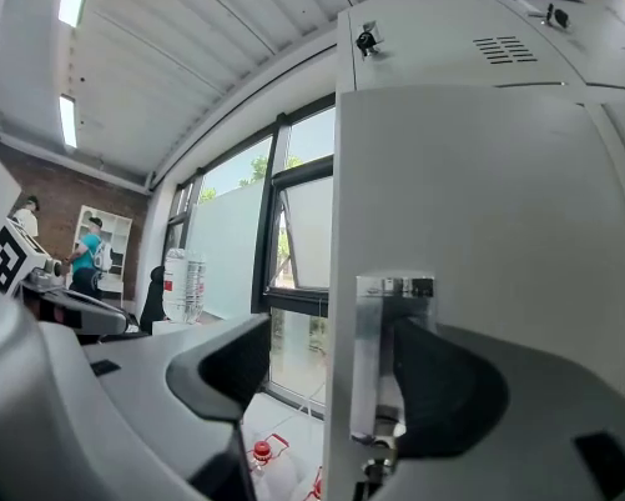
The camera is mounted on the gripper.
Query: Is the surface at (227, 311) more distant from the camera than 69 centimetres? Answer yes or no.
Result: Yes
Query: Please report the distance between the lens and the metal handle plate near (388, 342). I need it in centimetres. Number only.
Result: 14
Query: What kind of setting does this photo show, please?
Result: An indoor workspace or lab
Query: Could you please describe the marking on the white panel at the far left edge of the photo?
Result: It has a bold black-and-white blocky pattern, like a square coded marker.
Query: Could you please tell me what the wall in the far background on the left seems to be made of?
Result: Brick
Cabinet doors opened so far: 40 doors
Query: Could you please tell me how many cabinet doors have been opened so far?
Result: 40 doors
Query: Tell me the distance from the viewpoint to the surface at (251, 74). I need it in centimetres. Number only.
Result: 120
